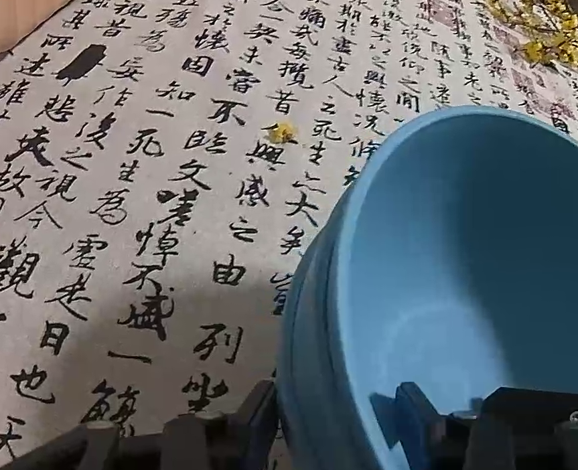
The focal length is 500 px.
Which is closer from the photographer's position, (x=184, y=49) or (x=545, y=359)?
(x=545, y=359)

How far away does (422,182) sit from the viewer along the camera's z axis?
0.161m

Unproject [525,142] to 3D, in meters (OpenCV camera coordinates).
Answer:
(0.080, -0.033, 0.157)

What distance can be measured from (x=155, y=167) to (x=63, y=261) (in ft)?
0.240

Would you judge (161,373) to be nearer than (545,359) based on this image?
No

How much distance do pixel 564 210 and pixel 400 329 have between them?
0.251ft

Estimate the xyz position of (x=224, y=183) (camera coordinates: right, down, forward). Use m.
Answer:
(-0.035, -0.028, 0.268)

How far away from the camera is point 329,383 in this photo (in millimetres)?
96

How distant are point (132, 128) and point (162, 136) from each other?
18mm

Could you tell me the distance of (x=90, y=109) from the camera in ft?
0.888

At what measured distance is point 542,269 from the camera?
17.7 centimetres

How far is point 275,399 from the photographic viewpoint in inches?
4.59

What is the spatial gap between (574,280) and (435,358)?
2.49 inches

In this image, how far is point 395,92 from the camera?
363mm

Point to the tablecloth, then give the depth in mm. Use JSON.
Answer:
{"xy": [131, 173], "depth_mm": 254}

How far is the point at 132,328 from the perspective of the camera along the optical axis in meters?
0.210

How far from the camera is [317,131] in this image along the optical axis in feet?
1.021

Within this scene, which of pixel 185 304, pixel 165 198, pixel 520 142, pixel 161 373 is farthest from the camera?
pixel 165 198
